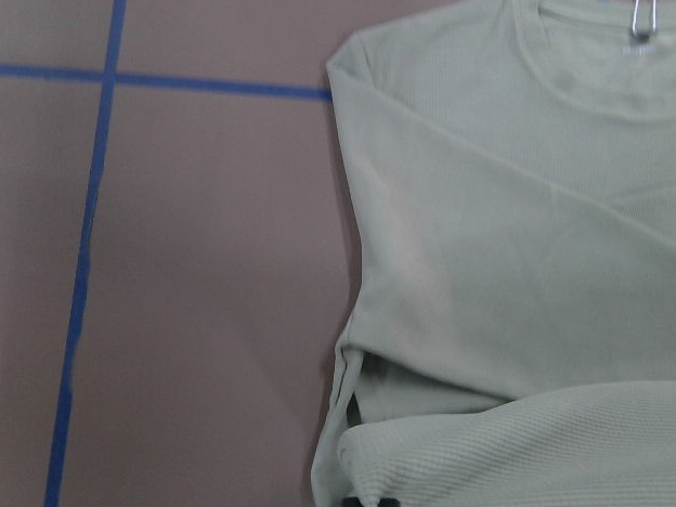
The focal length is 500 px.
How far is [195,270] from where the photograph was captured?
373 millimetres

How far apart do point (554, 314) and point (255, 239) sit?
0.23 metres

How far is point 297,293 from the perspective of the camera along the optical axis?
374 mm

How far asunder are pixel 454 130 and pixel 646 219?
0.17 m

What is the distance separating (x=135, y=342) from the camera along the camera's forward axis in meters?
0.36

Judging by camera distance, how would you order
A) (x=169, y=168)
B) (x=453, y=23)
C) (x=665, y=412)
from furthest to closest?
(x=453, y=23)
(x=169, y=168)
(x=665, y=412)

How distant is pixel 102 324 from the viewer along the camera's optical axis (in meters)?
0.36

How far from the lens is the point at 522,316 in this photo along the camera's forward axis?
379mm

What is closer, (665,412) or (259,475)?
(665,412)

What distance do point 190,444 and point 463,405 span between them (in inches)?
7.79

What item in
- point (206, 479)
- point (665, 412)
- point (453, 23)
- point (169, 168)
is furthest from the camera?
point (453, 23)

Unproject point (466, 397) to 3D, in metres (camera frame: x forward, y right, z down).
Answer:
(0.368, 0.094, 0.105)

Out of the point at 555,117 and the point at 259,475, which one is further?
the point at 555,117

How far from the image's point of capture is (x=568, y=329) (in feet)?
1.24

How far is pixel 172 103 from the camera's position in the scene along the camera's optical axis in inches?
15.47

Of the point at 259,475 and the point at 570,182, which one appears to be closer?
the point at 259,475

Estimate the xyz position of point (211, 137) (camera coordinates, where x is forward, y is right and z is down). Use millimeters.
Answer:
(390, -98, -90)

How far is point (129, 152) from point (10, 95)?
0.10 metres

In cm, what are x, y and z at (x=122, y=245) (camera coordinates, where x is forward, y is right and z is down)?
(37.3, -15.9, -0.6)

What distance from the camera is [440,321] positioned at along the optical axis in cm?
37.5

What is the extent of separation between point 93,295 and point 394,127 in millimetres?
258

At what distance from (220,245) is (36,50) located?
0.21 m

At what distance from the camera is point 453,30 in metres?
0.41
